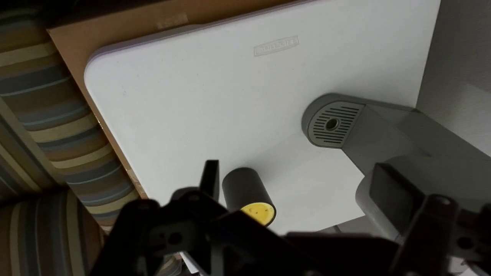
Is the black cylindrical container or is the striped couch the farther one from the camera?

striped couch

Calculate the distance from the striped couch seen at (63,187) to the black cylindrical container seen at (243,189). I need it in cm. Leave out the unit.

58.2

